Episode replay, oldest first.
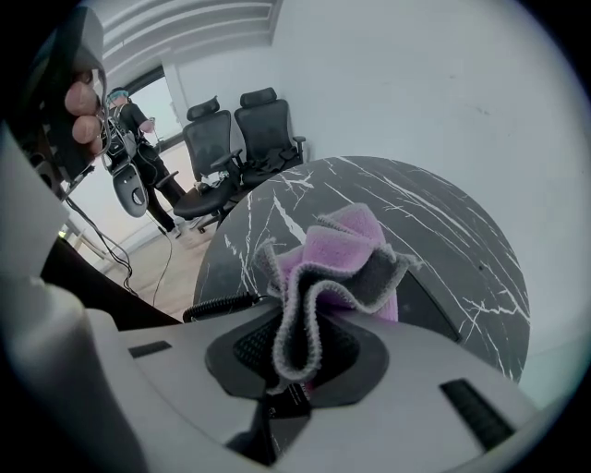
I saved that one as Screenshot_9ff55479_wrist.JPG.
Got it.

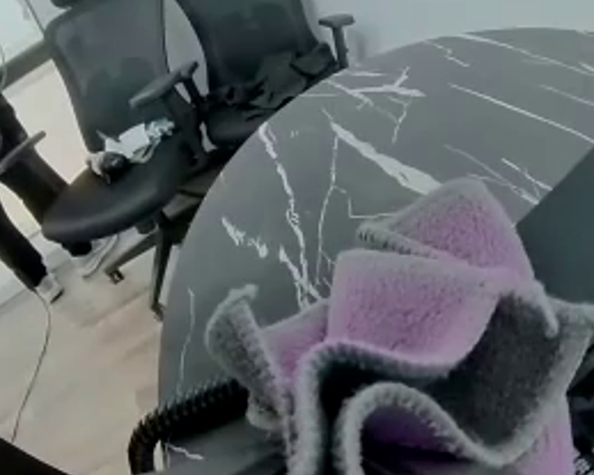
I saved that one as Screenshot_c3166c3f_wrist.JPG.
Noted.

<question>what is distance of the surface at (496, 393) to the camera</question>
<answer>8.1 centimetres</answer>
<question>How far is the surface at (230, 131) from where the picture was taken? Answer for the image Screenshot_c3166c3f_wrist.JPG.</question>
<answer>109.0 centimetres</answer>
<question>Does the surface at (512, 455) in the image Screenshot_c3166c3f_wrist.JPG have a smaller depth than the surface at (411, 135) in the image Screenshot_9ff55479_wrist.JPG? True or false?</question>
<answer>True</answer>
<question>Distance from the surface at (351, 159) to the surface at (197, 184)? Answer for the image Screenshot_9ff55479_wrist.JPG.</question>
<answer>119.3 centimetres</answer>
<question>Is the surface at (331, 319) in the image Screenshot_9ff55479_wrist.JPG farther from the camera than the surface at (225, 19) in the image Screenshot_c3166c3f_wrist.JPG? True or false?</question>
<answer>False</answer>
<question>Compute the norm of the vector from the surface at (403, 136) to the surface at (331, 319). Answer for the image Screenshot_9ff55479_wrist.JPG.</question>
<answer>71.8 centimetres</answer>
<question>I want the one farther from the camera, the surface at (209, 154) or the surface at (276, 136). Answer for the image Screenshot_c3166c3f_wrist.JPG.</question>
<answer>The surface at (209, 154)</answer>
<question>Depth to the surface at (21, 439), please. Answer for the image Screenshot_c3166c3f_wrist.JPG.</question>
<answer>102.5 centimetres</answer>
